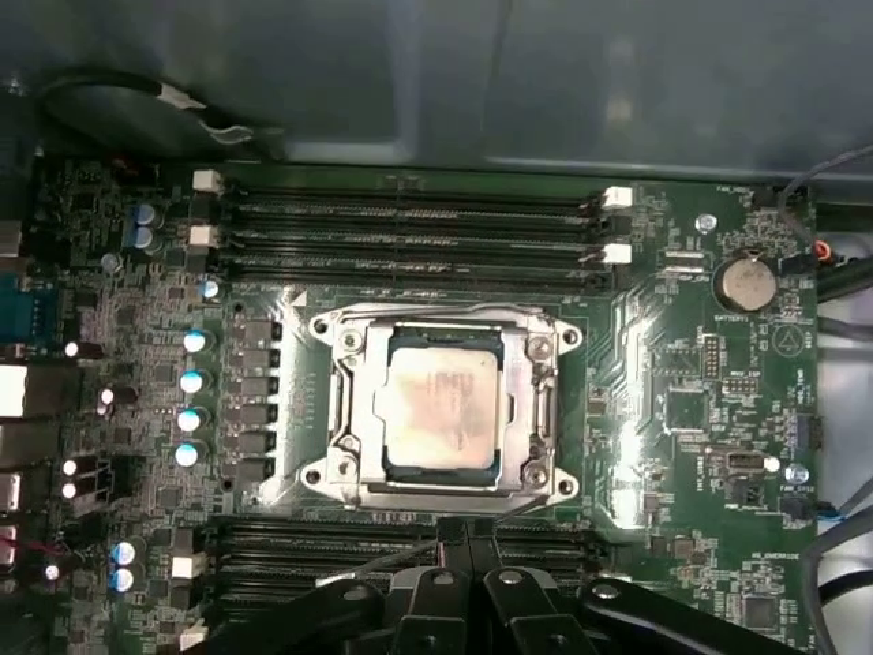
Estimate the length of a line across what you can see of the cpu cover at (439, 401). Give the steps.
True size ~ 7.5 cm
Opposite edges: (436, 512), (442, 306)
Size in the image = sqrt((442 - 436)**2 + (512 - 306)**2) = 206 px
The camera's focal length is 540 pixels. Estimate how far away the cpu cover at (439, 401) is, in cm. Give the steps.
Depth = focal length * true size / size in the image = 540 * 7.5 / 206 = 19.7 cm
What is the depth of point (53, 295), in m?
0.204
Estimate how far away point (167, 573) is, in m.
0.198
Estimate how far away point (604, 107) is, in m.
0.161
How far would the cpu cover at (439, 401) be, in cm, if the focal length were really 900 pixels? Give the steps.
Depth = focal length * true size / size in the image = 900 * 7.5 / 206 = 32.8 cm
